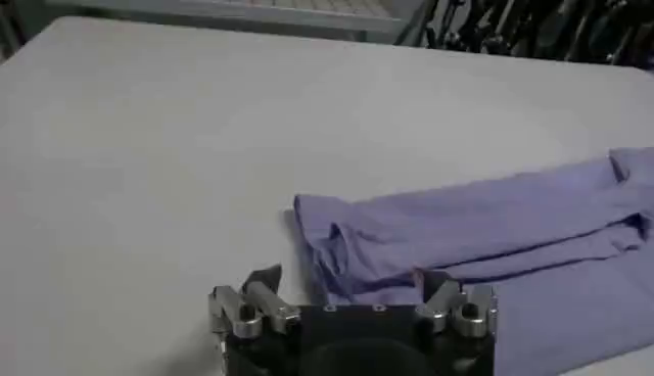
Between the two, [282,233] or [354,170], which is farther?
[354,170]

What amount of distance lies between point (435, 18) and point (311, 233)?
48.47 inches

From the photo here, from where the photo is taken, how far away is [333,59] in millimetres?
546

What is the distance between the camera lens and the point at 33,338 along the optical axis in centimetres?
19.3

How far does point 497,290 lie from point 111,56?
526 millimetres

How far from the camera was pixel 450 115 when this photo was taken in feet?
1.54

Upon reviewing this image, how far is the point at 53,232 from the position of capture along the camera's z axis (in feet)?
0.80

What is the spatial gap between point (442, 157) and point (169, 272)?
1.004 ft

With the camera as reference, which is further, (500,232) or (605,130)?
(605,130)

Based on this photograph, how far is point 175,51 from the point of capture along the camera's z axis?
0.48 meters

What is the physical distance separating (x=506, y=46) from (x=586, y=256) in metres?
1.21

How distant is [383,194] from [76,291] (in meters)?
0.25

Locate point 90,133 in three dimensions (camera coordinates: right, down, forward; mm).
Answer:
(-233, -58, 328)

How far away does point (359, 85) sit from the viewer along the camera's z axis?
1.628 ft

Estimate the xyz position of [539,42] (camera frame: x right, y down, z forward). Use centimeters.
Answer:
(91.2, -64.8, 144.5)

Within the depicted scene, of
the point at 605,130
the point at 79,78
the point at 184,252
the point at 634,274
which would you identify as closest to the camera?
the point at 184,252

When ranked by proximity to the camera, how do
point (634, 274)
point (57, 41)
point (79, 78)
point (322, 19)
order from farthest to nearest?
1. point (322, 19)
2. point (57, 41)
3. point (79, 78)
4. point (634, 274)

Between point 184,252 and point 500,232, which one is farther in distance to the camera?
point 500,232

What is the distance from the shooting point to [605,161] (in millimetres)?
426

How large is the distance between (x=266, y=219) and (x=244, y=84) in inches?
9.42

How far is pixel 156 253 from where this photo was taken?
245mm

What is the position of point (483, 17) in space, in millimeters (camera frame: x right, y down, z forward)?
(540, -605, 1161)

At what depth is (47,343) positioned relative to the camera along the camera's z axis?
7.56 inches
